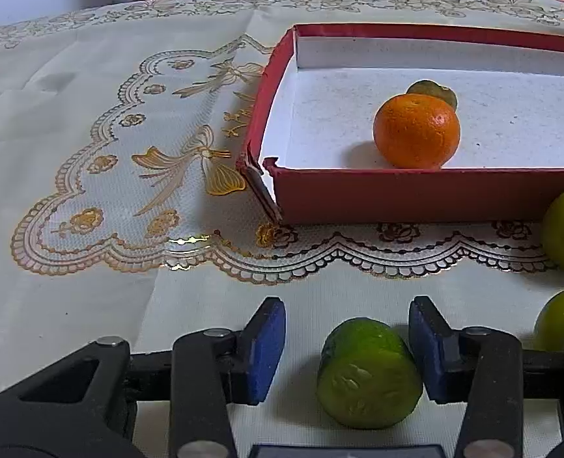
<question>Give me the depth of point (4, 2).
A: 18.7 in B: 41.9 in C: 12.4 in D: 27.9 in</question>
<answer>D</answer>
<question>Find the depth of point (460, 319).
A: 13.4 in B: 6.6 in</question>
<answer>B</answer>
<question>From point (8, 71), how far is point (372, 113)?
A: 14.6 in B: 26.7 in C: 48.7 in</question>
<answer>A</answer>
<question>From the camera's point of view, is point (176, 65) more than 10 in away?
A: Yes B: No</question>
<answer>A</answer>
<question>Need to know the nearer one: point (27, 84) or point (372, 113).
A: point (372, 113) B: point (27, 84)</question>
<answer>A</answer>
